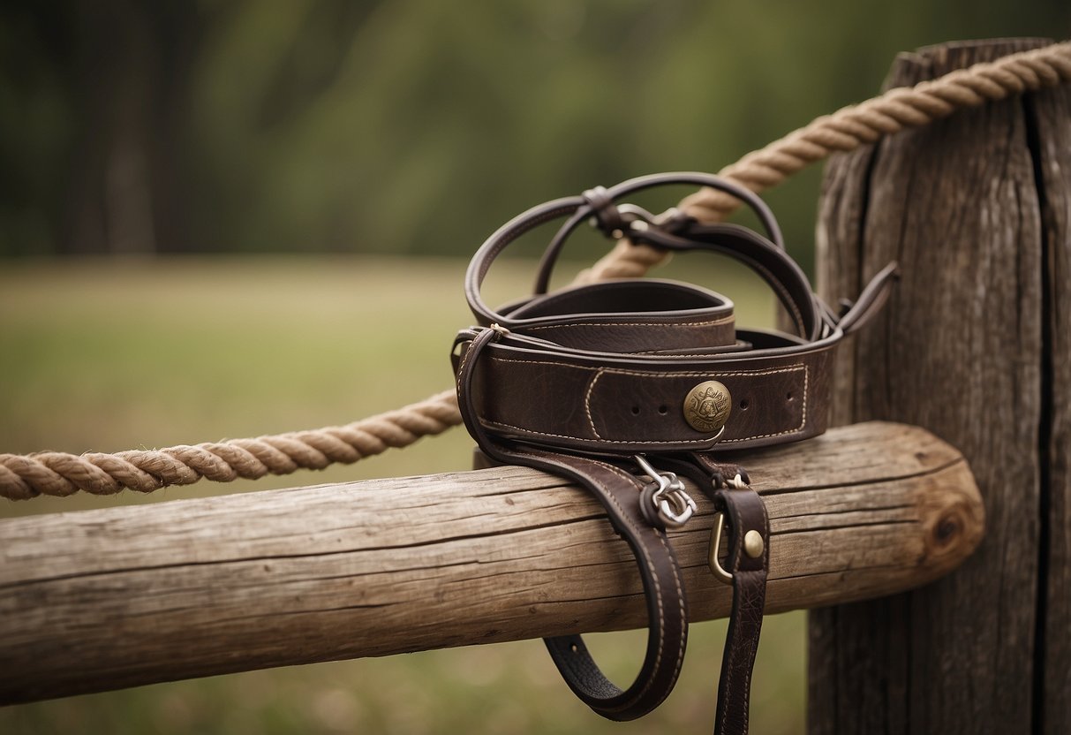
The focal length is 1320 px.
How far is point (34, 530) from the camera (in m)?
0.520
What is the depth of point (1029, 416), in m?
0.725
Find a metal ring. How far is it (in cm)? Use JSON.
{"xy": [713, 551], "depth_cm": 58.0}
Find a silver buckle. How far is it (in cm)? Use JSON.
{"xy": [668, 495], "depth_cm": 57.4}
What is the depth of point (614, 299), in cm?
70.6
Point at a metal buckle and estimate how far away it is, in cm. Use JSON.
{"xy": [717, 539], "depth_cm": 57.8}
